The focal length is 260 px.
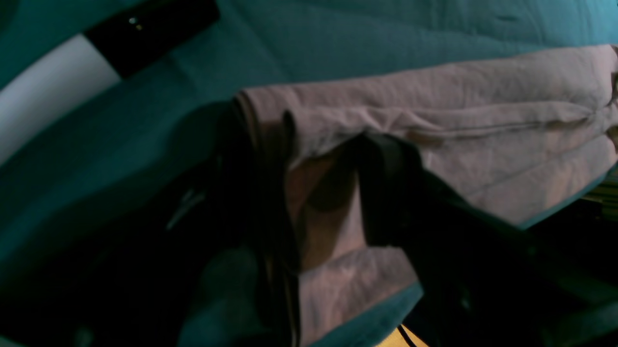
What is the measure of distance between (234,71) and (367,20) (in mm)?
75

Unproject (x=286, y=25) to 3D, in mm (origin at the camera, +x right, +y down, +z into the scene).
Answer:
(-12, -66, 114)

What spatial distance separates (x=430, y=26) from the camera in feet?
0.506

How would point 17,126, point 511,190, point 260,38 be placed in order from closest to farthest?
point 17,126 → point 260,38 → point 511,190

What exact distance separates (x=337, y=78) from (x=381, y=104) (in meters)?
0.025

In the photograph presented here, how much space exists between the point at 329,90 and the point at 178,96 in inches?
2.46

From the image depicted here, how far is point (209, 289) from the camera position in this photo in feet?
0.371

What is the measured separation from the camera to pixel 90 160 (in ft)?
0.293

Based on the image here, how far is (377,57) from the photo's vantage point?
13.9 cm

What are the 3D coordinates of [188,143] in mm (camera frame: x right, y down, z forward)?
(-49, -13, 103)

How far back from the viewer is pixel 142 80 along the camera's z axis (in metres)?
0.093

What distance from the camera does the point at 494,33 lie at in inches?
7.23

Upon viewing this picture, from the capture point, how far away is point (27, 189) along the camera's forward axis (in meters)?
0.082

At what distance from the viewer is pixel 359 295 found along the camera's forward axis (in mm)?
131

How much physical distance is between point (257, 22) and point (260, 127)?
0.046 m

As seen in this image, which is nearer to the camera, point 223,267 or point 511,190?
point 223,267

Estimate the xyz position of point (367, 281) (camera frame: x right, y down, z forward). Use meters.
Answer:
(0.027, 0.053, 0.132)

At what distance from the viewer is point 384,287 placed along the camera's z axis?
5.37 inches

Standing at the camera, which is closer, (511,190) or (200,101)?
(200,101)

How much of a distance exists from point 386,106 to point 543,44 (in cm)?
18.5

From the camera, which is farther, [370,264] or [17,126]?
[370,264]

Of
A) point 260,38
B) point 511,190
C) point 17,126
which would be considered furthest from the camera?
point 511,190

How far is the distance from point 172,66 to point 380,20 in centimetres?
10.4
